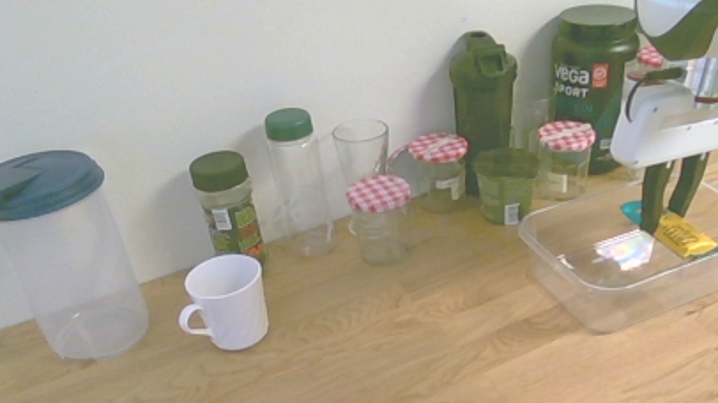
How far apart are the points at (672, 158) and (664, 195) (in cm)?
4.9
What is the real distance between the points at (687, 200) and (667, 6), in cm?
29.6
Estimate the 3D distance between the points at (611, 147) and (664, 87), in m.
0.076
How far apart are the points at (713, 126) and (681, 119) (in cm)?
5.4
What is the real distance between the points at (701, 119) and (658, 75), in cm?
8.5
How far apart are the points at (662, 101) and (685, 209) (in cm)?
17.1
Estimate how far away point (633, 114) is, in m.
0.689
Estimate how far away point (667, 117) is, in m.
0.703
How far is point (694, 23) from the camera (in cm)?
54.3
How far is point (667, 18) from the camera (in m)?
0.560
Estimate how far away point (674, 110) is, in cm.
70.0
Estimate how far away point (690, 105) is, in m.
0.709
